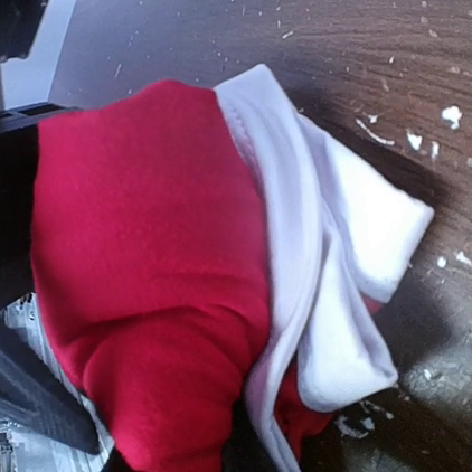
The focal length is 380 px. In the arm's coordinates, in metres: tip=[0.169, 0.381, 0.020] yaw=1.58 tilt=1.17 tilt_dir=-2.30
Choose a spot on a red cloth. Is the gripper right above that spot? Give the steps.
Red cloth: at (149, 251)
Where the gripper would land: (243, 394)
Offset right in the image ≈ 0.022 m (measured parallel to the ground, though from here the point appears left of the landing spot)
Offset up in the image ≈ 0.039 m
Image right, in the arm's axes = (cos(yaw), sin(yaw)) = (cos(1.58), sin(1.58)) = (-0.009, 1.000)
Image up, in the arm's axes = (-sin(yaw), cos(yaw)) = (-1.000, -0.009)
Move = offset right × image right + offset up × image up = 0.022 × (-0.009, 1.000) + 0.039 × (-1.000, -0.009) = (-0.039, 0.022) m
Goal = tip + move = (0.169, 0.381) + (-0.039, 0.022) = (0.130, 0.403) m
Length of the move = √((-0.039)² + 0.022²) = 0.045 m
Lined up (within 0.02 m)? 0.045 ≥ 0.02, so no
